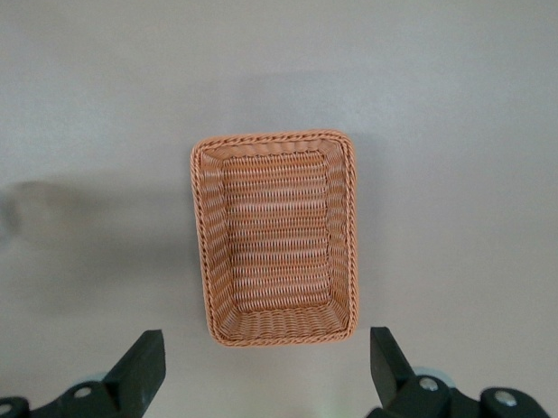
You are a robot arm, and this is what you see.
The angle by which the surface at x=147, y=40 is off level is 0 deg.
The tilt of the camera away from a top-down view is 11 deg.
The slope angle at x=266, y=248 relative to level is 1 deg.
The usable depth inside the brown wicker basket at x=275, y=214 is 2.4 inches.
